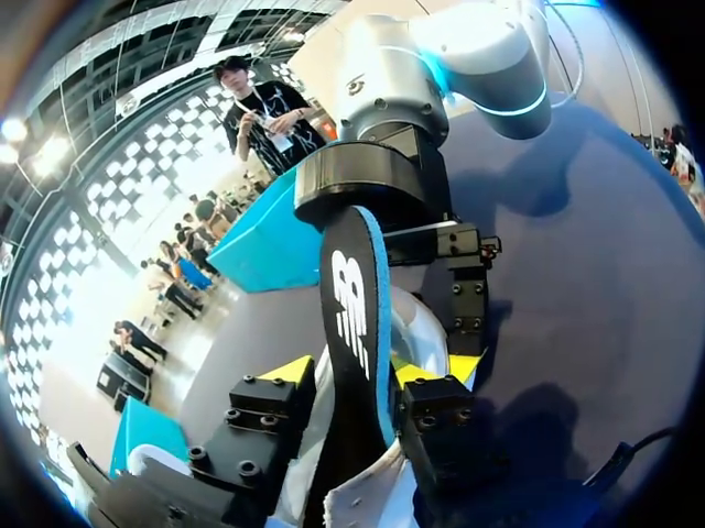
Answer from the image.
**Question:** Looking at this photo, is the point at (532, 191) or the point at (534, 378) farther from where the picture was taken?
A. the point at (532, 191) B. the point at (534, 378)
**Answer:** A

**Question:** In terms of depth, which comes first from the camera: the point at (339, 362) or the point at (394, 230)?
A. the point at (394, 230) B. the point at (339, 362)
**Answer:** B

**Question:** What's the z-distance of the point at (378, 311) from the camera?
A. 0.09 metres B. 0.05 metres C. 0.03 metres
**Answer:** A

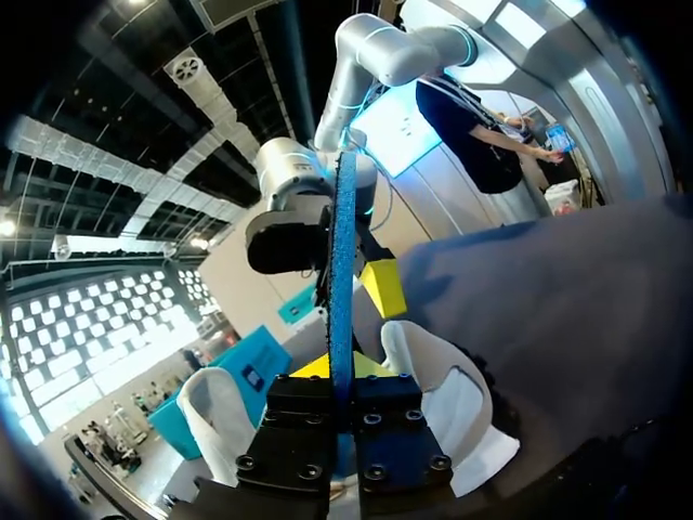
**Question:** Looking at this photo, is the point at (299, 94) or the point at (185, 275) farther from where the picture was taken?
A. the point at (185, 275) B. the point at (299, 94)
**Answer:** A

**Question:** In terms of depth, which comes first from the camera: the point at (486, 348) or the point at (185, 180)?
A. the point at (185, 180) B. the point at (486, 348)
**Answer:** B

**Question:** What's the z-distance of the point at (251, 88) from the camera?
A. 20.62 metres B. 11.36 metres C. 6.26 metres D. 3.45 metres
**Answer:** D

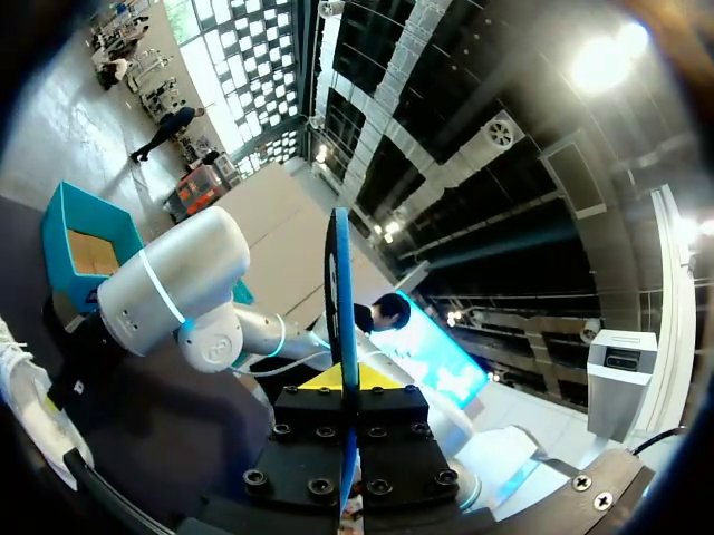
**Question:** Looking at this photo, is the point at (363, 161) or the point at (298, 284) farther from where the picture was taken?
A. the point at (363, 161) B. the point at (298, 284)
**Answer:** A

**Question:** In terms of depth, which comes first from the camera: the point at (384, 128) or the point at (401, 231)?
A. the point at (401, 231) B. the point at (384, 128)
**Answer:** B

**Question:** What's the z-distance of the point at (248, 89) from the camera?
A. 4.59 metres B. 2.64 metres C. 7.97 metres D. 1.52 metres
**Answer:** A

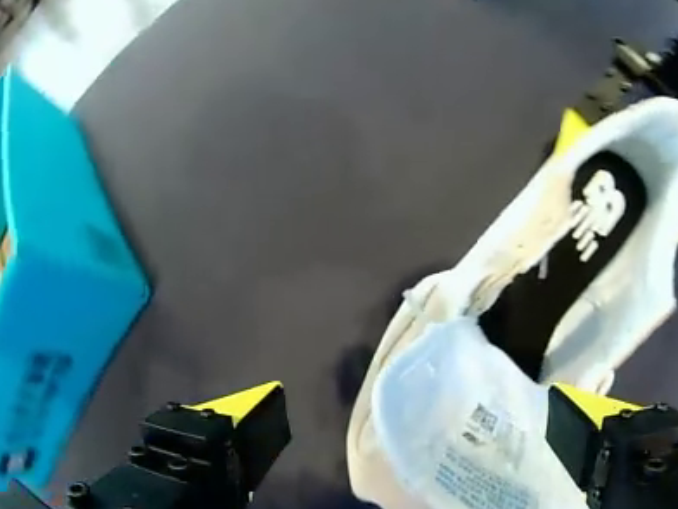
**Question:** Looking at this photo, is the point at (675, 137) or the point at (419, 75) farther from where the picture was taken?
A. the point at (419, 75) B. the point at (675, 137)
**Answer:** A

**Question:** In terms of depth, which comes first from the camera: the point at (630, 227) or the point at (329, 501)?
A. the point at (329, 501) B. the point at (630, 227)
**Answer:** B

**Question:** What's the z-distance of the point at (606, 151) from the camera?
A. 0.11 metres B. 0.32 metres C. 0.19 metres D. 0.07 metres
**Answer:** C

